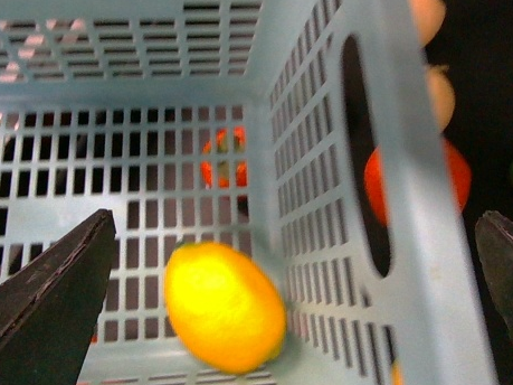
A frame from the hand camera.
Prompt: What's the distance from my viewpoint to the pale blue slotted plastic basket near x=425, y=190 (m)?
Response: Approx. 0.152 metres.

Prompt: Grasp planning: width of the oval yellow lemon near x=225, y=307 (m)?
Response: Approx. 0.089 metres.

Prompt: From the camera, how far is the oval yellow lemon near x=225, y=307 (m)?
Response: Approx. 0.265 metres.

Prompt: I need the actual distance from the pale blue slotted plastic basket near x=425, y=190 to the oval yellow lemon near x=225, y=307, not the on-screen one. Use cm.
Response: Approx. 16.1 centimetres.

